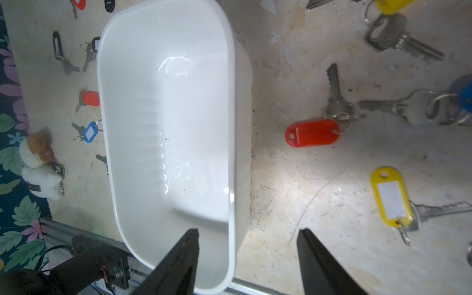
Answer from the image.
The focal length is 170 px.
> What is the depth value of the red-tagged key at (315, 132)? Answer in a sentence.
The depth at the red-tagged key at (315, 132) is 15.2cm.
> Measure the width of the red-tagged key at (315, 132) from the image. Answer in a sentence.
The estimated width of the red-tagged key at (315, 132) is 2.2cm.
